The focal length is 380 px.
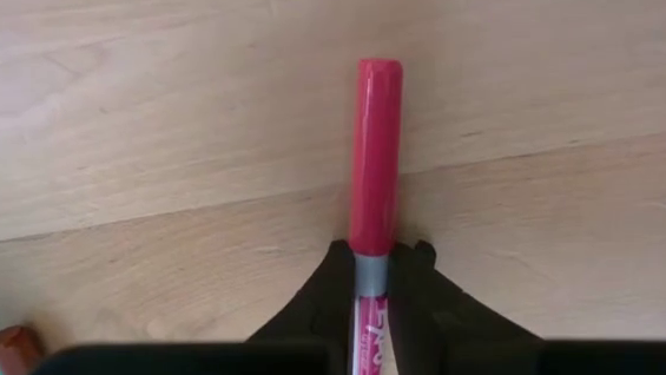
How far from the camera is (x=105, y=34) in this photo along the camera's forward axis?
0.248 ft

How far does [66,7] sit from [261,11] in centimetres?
3.7

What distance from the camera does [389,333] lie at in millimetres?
107

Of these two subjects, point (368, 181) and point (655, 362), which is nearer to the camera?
point (655, 362)

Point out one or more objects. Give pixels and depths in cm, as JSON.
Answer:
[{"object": "white barrel", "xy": [370, 268], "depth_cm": 8.9}]

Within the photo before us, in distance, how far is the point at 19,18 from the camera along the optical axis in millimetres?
75

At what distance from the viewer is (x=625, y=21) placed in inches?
2.72

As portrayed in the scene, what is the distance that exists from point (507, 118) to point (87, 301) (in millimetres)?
114

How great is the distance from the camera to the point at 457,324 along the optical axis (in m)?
0.060

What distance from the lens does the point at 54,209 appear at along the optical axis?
9.2cm

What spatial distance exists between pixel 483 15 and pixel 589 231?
0.178 ft

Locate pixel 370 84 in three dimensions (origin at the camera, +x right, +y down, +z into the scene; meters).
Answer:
(0.008, -0.020, 0.076)

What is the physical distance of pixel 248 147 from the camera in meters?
0.083

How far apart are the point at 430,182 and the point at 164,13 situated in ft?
0.207

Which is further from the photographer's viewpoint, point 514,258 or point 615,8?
point 514,258

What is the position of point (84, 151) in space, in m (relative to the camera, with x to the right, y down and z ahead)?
(-0.055, -0.008, 0.085)

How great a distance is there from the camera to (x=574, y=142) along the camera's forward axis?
7.8cm

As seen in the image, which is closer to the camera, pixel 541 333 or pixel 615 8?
pixel 615 8
